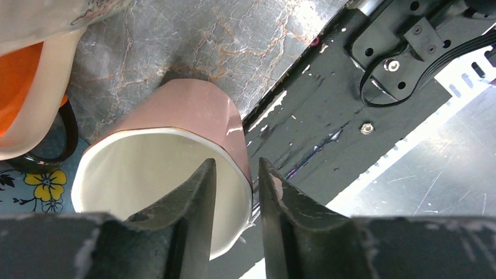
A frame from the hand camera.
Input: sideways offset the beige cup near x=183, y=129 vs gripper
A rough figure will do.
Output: 2 centimeters left
